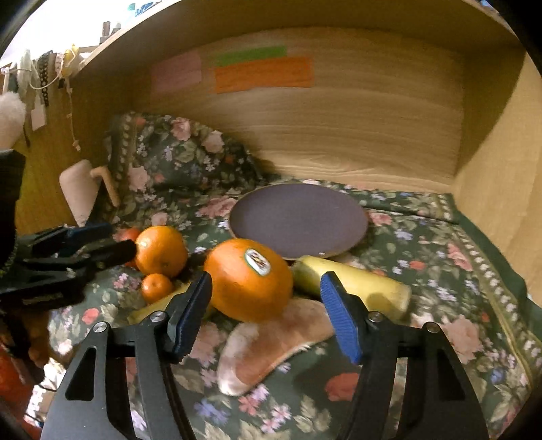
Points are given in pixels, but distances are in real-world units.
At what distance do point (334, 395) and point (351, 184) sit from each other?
376mm

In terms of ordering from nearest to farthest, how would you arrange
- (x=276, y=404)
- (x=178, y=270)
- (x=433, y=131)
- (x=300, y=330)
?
(x=276, y=404) → (x=300, y=330) → (x=178, y=270) → (x=433, y=131)

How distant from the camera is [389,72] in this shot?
0.249 metres

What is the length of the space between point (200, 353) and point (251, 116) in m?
0.411

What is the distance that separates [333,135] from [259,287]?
341mm

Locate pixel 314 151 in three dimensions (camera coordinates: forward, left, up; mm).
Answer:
(390, -97, 145)

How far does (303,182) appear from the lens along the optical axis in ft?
1.307

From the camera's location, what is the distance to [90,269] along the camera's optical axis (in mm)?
103

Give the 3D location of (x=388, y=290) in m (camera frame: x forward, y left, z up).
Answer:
(0.145, -0.101, -0.054)

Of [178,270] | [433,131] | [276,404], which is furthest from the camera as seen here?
[433,131]

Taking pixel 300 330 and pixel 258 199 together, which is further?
pixel 258 199

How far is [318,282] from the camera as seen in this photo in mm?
172

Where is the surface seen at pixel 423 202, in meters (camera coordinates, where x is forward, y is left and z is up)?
(0.305, -0.294, 0.041)

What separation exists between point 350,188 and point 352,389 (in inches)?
13.89

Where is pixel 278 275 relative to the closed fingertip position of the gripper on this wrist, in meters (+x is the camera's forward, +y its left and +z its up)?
(0.005, -0.008, 0.003)

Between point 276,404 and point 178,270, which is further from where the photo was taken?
point 178,270

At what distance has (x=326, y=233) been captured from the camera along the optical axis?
0.267 meters

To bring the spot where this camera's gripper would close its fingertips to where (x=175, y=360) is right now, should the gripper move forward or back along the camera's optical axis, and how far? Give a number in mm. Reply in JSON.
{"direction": "back", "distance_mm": 70}

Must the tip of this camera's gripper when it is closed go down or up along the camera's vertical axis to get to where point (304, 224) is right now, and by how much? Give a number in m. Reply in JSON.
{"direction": "up", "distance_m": 0.037}

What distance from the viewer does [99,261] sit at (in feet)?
0.368

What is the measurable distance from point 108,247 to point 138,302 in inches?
3.50

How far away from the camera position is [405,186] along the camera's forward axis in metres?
0.355

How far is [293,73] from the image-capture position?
12.30 inches

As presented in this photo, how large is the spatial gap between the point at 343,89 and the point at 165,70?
1.342ft

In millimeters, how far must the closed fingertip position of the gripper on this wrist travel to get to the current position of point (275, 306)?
19

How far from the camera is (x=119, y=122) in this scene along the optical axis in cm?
30.0

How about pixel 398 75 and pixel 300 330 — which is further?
pixel 398 75
